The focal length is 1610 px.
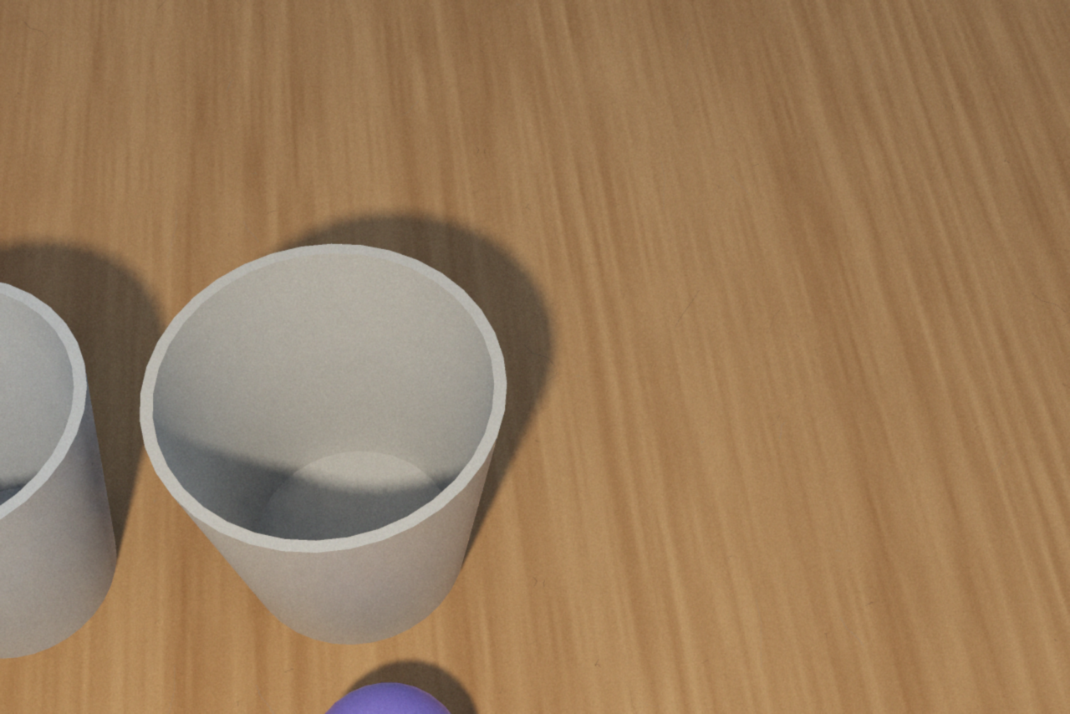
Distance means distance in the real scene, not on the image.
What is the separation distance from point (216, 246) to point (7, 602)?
0.496 ft

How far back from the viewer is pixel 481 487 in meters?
0.40

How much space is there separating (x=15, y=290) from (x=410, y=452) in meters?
0.12

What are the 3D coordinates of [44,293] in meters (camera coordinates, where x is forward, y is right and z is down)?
(0.501, -0.153, -0.020)

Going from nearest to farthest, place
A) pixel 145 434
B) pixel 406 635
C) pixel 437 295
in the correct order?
pixel 145 434, pixel 437 295, pixel 406 635

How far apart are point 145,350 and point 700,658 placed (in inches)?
7.55

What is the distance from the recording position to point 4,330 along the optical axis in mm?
407

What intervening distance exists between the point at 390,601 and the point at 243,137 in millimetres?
197

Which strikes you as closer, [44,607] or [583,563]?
[44,607]

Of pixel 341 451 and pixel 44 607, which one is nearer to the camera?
pixel 44 607

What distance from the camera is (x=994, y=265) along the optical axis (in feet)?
1.66

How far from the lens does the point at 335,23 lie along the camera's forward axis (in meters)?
0.57

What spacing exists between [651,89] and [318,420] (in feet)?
0.58

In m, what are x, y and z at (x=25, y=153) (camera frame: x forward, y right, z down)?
(0.534, -0.169, -0.068)

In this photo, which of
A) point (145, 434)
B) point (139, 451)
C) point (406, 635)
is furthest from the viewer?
point (139, 451)

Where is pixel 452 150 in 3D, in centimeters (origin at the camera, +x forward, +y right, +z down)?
(53.4, -2.7, -6.9)

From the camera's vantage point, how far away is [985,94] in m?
0.55

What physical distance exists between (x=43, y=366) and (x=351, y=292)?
0.08 meters

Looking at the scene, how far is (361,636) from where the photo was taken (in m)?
0.43

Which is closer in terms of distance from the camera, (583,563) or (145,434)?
(145,434)

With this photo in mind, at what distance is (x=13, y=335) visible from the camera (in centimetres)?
40.8

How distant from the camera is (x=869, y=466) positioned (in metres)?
0.47

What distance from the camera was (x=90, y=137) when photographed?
53.7cm
